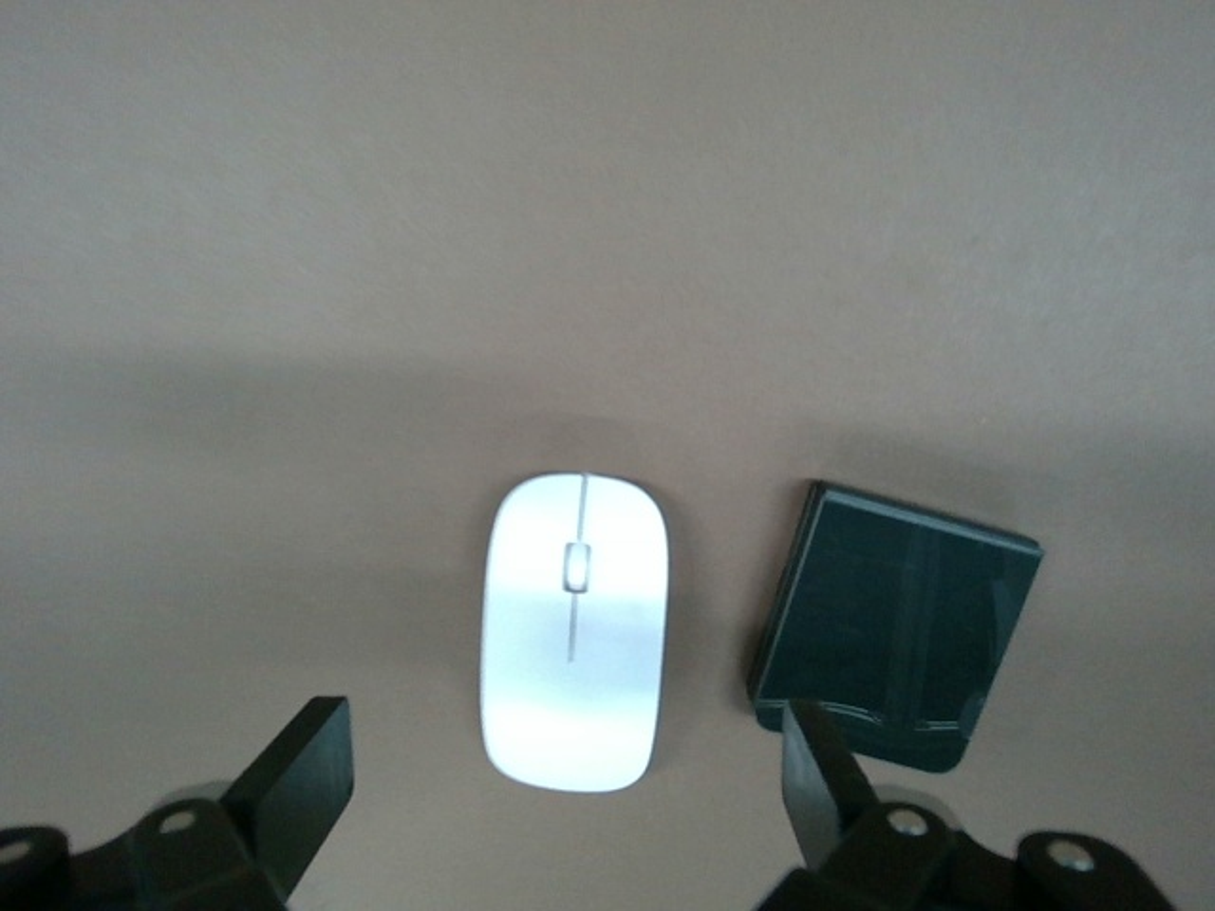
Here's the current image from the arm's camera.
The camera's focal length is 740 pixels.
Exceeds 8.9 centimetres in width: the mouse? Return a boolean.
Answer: False
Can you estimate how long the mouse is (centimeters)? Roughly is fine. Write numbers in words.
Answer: Eleven centimetres.
